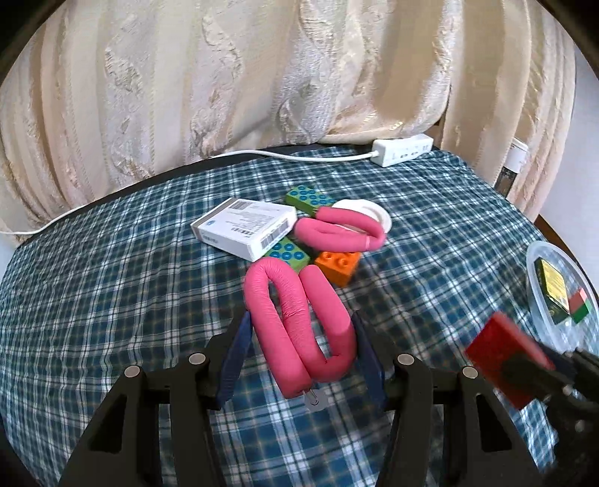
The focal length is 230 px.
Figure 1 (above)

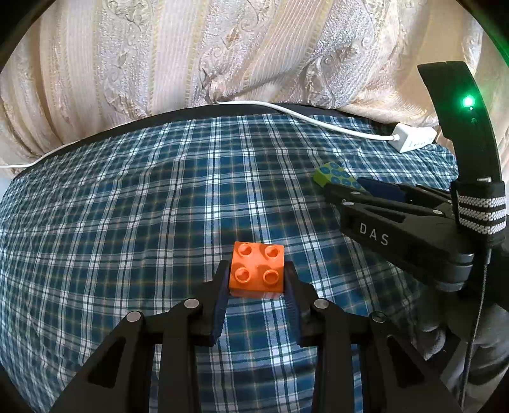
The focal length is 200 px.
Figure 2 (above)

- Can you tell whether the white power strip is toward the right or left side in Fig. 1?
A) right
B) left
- A
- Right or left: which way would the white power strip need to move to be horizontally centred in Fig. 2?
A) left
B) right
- A
